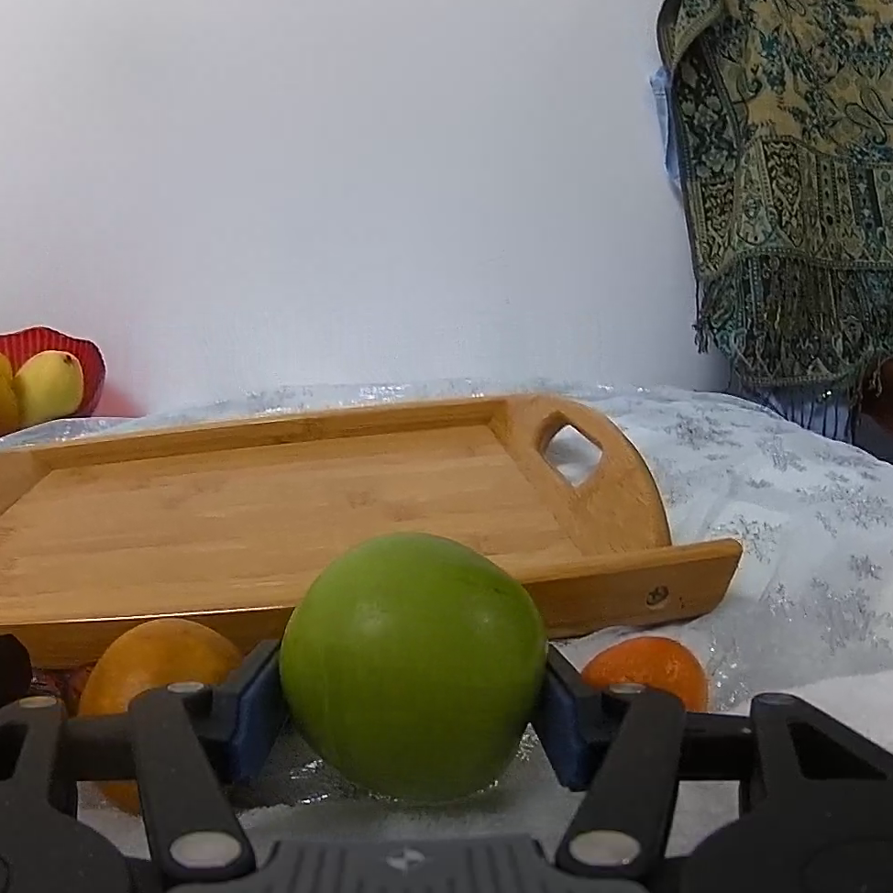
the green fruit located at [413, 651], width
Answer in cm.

4.5 centimetres.

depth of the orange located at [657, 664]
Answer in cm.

15.3 centimetres.

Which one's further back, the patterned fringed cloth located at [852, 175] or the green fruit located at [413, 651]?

The patterned fringed cloth.

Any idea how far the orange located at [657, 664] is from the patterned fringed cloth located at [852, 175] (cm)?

77.1 centimetres.

